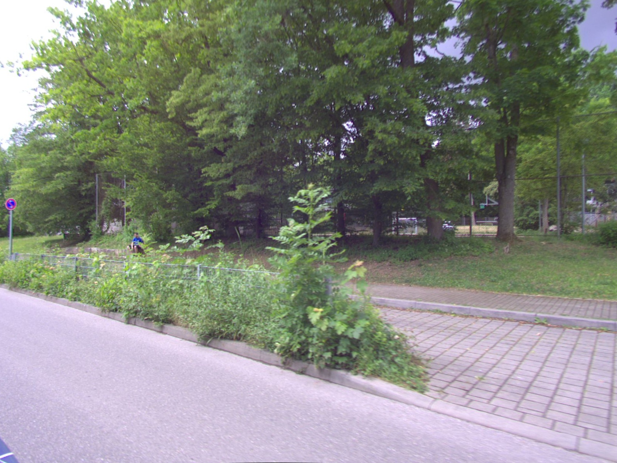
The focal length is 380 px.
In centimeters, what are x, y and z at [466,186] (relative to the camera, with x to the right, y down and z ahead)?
(514, -144, 1307)

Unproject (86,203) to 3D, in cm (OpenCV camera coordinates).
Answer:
(-1544, -192, 2568)

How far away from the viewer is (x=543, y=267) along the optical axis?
35.4 feet

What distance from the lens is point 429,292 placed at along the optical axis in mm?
8951

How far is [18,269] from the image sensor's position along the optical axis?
34.2ft

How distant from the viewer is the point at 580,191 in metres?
21.1

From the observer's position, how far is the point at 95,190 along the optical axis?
1014 inches

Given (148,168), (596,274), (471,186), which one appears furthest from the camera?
(148,168)

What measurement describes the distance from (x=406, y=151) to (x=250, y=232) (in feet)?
42.3

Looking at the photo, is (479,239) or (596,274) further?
(479,239)

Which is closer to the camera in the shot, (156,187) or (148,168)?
(156,187)

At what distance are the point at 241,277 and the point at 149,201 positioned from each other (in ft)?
40.1

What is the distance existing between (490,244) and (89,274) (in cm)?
1165

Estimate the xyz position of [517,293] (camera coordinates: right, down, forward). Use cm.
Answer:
(450, 130, 872)

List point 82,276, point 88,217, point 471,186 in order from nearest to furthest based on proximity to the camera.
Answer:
point 82,276, point 471,186, point 88,217

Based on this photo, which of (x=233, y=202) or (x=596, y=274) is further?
(x=233, y=202)

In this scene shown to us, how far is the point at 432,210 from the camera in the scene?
1329 cm

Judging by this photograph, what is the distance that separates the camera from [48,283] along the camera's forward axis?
8729mm

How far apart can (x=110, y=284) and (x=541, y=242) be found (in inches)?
513

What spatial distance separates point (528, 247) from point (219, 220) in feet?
44.6

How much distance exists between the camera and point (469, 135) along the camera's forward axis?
11.2m

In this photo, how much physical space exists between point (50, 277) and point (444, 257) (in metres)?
11.0

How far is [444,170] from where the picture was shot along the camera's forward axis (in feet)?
36.2
